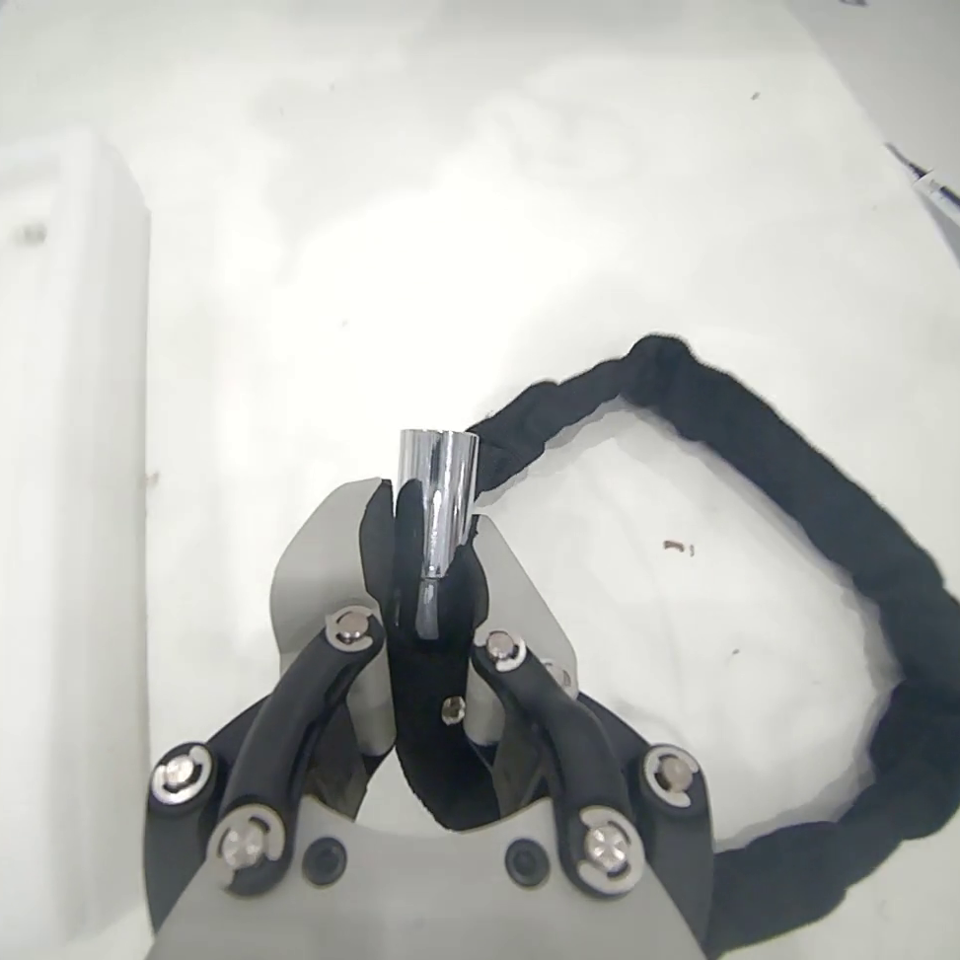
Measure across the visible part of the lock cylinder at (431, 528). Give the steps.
Actual span ≈ 5.0 cm
Edges: (423, 636), (439, 430)
Apparent span = √((439 - 423)² + (636 - 430)²) = 207 px
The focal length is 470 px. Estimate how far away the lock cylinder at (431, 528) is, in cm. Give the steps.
Depth = focal length · actual span / apparent span = 470 · 5.0 / 207 = 11.4 cm
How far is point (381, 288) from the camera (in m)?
0.219
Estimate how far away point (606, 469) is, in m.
0.190
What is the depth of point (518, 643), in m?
0.093
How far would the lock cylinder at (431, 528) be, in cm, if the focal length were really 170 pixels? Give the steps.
Depth = focal length · actual span / apparent span = 170 · 5.0 / 207 = 4.1 cm
